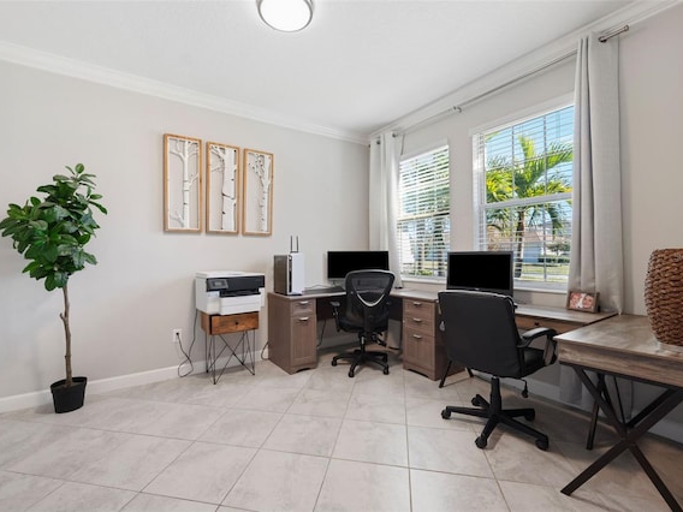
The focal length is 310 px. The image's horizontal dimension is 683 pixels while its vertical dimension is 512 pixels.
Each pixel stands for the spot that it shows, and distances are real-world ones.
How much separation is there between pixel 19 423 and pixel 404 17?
3999mm

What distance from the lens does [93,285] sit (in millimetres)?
2621

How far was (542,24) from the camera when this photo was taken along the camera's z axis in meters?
2.32

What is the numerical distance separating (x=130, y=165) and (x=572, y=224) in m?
3.82

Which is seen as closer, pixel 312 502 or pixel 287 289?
pixel 312 502

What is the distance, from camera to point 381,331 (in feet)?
10.2

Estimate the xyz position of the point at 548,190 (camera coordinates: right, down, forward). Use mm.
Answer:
(1768, -560, 2675)

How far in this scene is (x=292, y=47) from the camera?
2438 millimetres

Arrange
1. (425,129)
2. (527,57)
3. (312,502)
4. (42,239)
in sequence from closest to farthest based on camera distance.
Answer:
(312,502) < (42,239) < (527,57) < (425,129)

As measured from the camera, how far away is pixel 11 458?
1747mm

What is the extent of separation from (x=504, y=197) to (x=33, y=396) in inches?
174

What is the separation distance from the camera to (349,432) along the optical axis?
206 cm

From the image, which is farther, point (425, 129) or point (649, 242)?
point (425, 129)

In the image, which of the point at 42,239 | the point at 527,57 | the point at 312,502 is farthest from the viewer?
the point at 527,57

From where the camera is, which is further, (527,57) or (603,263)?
(527,57)

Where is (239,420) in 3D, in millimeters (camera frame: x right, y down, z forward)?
(-747, 1200, 2206)

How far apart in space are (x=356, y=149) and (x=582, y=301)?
3.15 metres

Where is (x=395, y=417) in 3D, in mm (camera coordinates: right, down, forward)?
(387, 1187, 2254)

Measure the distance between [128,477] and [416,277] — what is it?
3.22 metres

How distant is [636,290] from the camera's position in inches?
87.1

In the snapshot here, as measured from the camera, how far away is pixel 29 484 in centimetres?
154

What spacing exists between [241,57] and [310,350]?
9.19 ft

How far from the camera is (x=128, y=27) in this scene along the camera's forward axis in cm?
218
